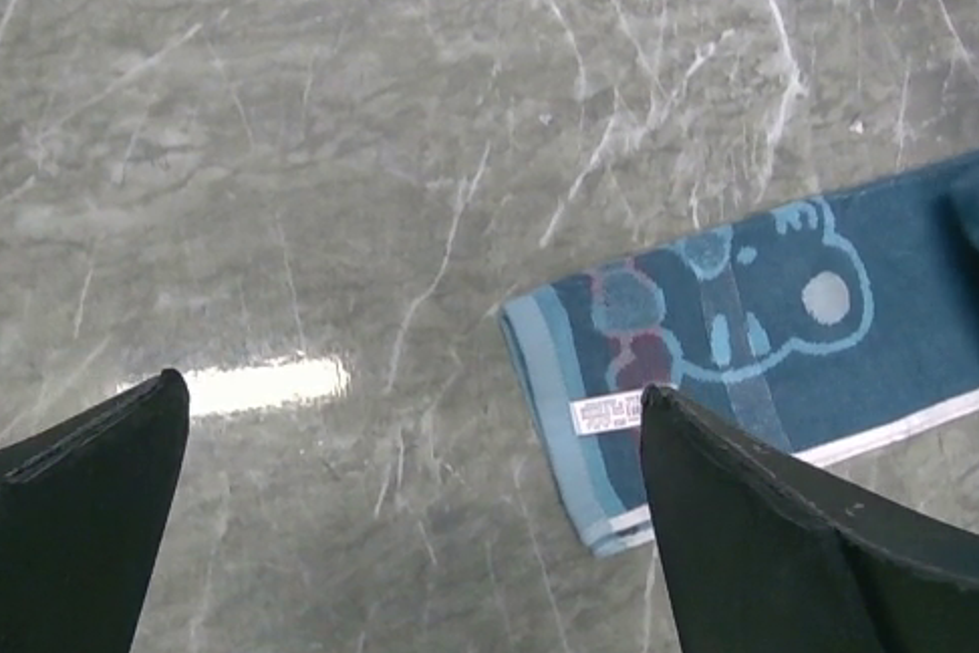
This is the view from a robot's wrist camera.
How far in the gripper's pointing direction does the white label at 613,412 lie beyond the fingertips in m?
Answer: 0.111 m.
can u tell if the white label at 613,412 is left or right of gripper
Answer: Right.
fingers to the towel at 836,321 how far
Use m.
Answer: 0.322 m.
